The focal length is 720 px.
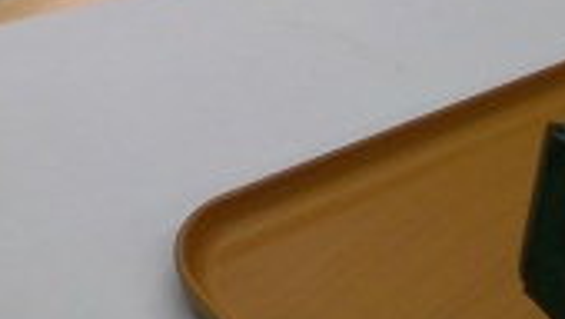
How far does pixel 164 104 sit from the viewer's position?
327 mm

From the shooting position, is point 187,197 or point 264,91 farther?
point 264,91

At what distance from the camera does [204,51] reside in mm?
376

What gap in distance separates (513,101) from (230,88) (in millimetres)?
120

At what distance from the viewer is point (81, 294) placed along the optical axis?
8.85 inches

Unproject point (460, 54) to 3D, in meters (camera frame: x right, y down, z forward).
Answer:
(0.086, -0.053, 0.386)

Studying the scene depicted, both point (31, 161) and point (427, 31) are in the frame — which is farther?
point (427, 31)

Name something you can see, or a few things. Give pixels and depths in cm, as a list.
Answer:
- wooden tray (440, 264): 24.7 cm

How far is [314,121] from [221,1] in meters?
0.147

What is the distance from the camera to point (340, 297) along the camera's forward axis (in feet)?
0.758

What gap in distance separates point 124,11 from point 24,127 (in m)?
0.138

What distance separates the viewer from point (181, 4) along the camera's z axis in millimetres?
427

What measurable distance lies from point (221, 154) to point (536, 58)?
0.581 feet

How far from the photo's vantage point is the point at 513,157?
303 mm

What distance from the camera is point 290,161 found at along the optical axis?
0.295m

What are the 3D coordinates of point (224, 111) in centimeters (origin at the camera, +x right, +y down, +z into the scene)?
(-2.7, -2.2, 32.5)

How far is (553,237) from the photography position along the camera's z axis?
3.93 inches

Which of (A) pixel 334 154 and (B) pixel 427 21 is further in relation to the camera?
(B) pixel 427 21
